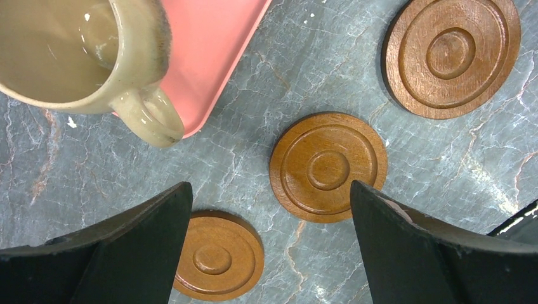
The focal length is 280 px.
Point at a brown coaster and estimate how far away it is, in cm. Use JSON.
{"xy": [329, 153], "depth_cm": 25.3}
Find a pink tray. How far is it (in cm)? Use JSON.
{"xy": [214, 25], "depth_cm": 21.9}
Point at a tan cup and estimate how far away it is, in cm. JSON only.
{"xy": [84, 47], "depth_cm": 21.6}
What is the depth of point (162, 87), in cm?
23.2
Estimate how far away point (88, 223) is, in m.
0.277
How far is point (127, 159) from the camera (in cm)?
25.6
